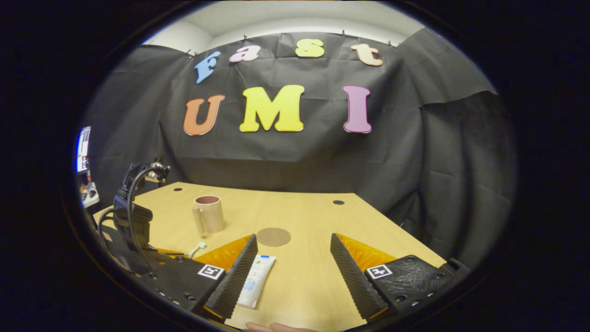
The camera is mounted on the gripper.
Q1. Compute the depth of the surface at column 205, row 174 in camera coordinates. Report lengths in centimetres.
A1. 79 cm

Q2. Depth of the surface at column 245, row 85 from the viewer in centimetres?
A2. 74 cm

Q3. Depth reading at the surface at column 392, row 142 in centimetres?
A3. 65 cm

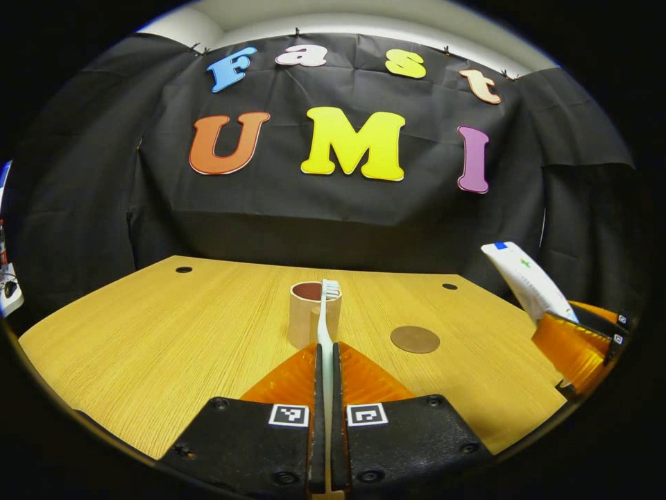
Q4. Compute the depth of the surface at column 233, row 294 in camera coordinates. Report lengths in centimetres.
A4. 45 cm

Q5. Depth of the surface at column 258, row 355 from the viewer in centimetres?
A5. 27 cm

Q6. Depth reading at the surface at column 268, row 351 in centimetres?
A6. 28 cm

